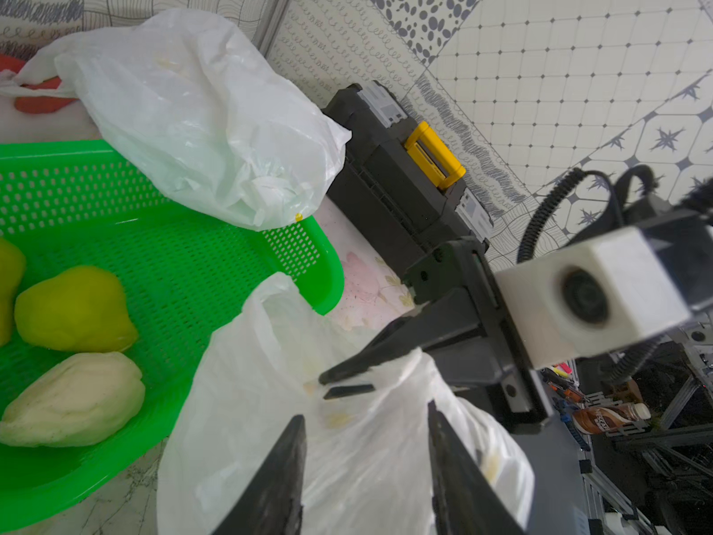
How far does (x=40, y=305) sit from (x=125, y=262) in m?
0.112

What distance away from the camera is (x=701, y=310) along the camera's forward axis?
0.083 m

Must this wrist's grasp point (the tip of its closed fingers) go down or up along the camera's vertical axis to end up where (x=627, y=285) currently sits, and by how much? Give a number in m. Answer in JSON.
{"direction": "up", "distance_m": 0.043}

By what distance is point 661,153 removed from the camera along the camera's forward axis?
0.539 metres

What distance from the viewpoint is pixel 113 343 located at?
294 millimetres

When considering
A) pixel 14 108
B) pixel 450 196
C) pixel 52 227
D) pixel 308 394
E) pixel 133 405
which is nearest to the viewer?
pixel 308 394

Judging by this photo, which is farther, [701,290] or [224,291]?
[224,291]

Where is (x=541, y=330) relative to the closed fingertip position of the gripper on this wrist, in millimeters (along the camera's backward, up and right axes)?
(-48, 19, 87)

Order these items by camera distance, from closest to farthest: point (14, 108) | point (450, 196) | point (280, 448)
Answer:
point (280, 448) → point (14, 108) → point (450, 196)

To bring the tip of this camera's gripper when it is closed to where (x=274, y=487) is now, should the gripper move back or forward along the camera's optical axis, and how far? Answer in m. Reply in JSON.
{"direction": "back", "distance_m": 0.028}

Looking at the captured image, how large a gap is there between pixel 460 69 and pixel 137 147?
59.0 centimetres

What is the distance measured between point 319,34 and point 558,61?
0.503 m

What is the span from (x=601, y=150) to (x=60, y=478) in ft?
2.791

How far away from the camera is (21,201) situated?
0.289 m

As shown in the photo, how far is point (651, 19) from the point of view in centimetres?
45.6

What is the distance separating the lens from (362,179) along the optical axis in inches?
22.54

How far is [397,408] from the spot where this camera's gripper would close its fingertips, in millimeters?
30

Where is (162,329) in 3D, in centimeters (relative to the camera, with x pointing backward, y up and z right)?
(-35.2, -6.5, -22.0)

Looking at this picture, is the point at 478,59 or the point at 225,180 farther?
the point at 478,59

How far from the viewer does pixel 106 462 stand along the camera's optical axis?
0.218m

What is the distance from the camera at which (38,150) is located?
274 mm

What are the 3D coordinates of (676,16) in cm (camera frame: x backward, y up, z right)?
(-44.4, 37.0, 50.4)

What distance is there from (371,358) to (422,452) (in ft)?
0.129

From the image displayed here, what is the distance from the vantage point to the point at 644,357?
150 millimetres

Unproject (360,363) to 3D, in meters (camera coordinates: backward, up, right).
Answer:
(-0.135, -0.040, 0.002)

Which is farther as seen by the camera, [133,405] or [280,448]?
[133,405]

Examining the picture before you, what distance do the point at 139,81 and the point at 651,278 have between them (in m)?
0.457
